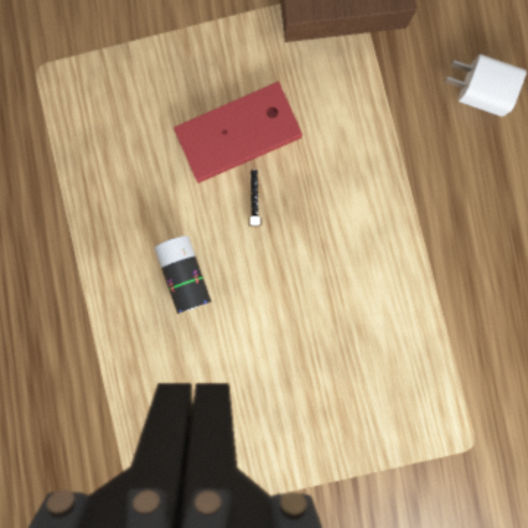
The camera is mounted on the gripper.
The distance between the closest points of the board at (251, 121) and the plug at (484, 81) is 10.9 cm.
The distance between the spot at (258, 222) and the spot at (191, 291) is 7.0 cm.
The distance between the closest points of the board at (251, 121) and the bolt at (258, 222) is 0.8 cm.
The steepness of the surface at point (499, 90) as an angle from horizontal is 1°.
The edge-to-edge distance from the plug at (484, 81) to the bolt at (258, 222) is 14.9 cm.
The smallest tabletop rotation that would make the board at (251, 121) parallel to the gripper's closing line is 24°.
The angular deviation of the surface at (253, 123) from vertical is 90°.
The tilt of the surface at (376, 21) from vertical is 1°.
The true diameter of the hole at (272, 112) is 0.8 cm.
